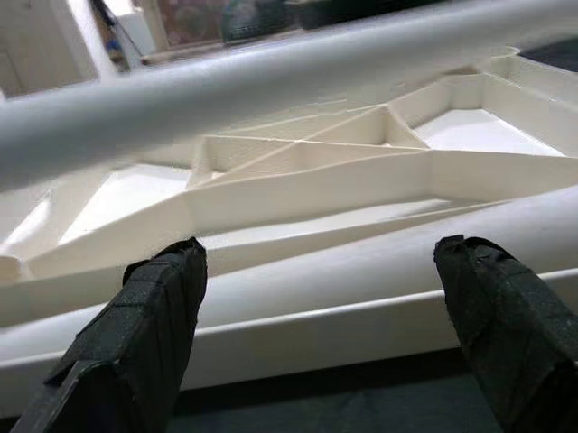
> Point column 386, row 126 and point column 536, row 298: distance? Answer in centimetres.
26.1 centimetres
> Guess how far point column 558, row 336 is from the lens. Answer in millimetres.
60 millimetres
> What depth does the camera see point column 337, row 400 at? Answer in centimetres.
14.1 centimetres
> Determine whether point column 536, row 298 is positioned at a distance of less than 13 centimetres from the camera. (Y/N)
Y
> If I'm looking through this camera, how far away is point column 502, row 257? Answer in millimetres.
83 millimetres
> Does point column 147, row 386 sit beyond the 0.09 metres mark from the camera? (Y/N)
N
